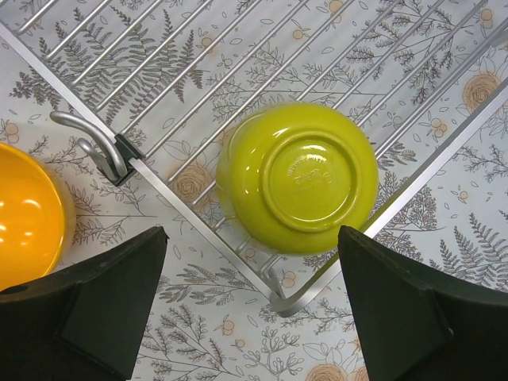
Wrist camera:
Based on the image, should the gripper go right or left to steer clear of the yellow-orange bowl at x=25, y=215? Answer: right
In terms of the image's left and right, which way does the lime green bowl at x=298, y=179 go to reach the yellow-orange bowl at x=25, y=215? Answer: left
